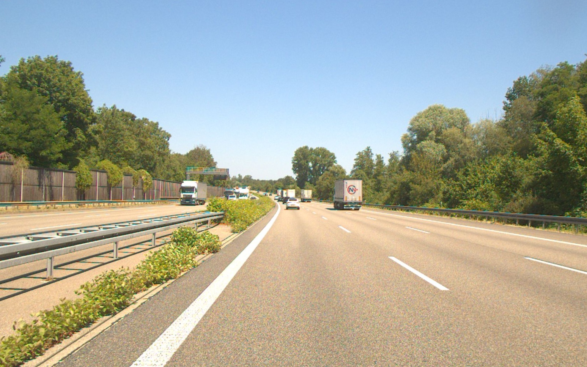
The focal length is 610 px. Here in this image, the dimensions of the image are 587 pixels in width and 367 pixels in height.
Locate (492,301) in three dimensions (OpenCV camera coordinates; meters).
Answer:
(3.08, 1.73, 9.36)

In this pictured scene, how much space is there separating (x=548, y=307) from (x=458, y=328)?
7.68ft

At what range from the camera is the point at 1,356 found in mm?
5221

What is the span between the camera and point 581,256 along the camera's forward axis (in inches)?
657

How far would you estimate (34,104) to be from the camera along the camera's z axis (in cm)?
5918

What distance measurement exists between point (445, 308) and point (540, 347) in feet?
7.74

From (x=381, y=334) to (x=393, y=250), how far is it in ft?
37.9

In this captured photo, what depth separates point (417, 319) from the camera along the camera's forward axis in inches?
305

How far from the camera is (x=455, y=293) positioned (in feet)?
32.7

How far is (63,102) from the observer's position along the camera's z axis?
6586cm

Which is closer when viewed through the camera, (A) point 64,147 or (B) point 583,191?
(B) point 583,191

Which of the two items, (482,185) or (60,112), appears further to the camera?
(60,112)

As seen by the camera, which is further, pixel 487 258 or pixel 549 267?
pixel 487 258

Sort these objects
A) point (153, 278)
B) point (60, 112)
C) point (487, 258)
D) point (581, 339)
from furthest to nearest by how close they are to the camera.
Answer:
point (60, 112) > point (487, 258) > point (153, 278) > point (581, 339)

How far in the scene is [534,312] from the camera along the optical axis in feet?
27.3

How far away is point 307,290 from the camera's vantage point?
10.2 metres

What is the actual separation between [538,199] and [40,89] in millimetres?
49543

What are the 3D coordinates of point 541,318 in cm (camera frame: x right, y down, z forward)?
(322, 167, 784)

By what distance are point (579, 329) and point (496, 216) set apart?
41.5 m

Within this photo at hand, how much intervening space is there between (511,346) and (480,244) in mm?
14892

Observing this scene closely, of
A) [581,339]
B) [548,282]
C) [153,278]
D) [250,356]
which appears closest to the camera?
[250,356]

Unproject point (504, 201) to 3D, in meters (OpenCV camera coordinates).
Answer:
(17.17, 1.40, 49.27)

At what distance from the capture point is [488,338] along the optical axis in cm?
674
